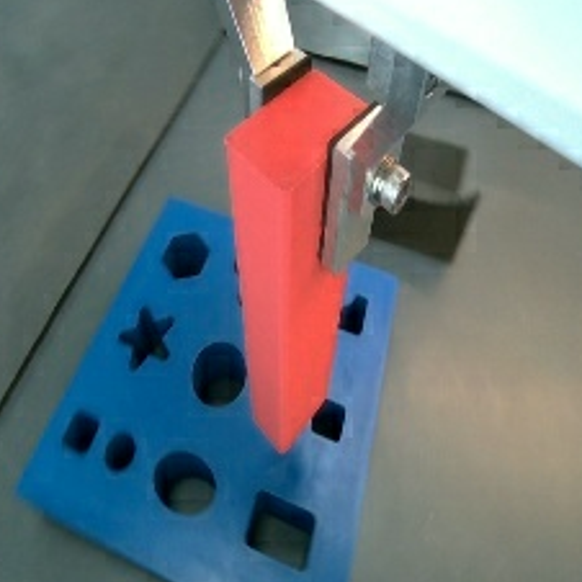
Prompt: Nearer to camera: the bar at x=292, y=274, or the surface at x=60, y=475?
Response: bar at x=292, y=274

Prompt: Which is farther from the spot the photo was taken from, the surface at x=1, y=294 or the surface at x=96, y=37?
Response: surface at x=96, y=37

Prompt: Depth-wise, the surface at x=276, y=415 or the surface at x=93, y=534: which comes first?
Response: surface at x=276, y=415

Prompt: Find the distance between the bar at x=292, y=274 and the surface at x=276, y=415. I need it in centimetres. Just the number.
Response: 8.2

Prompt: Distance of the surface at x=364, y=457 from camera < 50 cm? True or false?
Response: true

